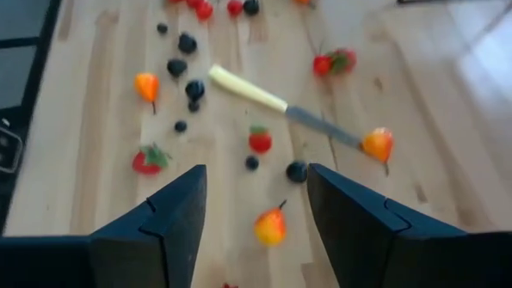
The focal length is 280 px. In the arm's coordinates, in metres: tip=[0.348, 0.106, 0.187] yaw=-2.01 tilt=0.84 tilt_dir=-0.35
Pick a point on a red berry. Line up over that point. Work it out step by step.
Red berry: pixel (235, 3)
Going straight down, the gripper lands at: (264, 236)
Error right in the image ≈ -0.030 m
Error up in the image ≈ 0.326 m
Image right, in the arm's axes = (cos(yaw), sin(yaw)) = (cos(-2.01), sin(-2.01)) = (-0.425, -0.905)
Image up, in the arm's axes = (-sin(yaw), cos(yaw)) = (0.905, -0.425)
Move = error right × image right + error up × image up = -0.030 × (-0.425, -0.905) + 0.326 × (0.905, -0.425) = (0.308, -0.111) m
Target = tip + move = (0.348, 0.106) + (0.308, -0.111) = (0.656, -0.005) m
Length of the move = √(0.308² + (-0.111)²) = 0.327 m
Lined up before moving (within 0.02 m)? 0.327 ≥ 0.02, so no
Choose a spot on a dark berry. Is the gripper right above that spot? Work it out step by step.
Dark berry: pixel (296, 170)
Going straight down, the gripper lands at: (264, 236)
Error right in the image ≈ 0.036 m
Error up in the image ≈ 0.065 m
Image right, in the arm's axes = (cos(yaw), sin(yaw)) = (cos(-2.01), sin(-2.01)) = (-0.425, -0.905)
Image up, in the arm's axes = (-sin(yaw), cos(yaw)) = (0.905, -0.425)
Move = error right × image right + error up × image up = 0.036 × (-0.425, -0.905) + 0.065 × (0.905, -0.425) = (0.044, -0.060) m
Target = tip + move = (0.348, 0.106) + (0.044, -0.060) = (0.392, 0.046) m
Length of the move = √(0.044² + (-0.060)²) = 0.074 m
Lined up (within 0.02 m)? 0.074 ≥ 0.02, so no
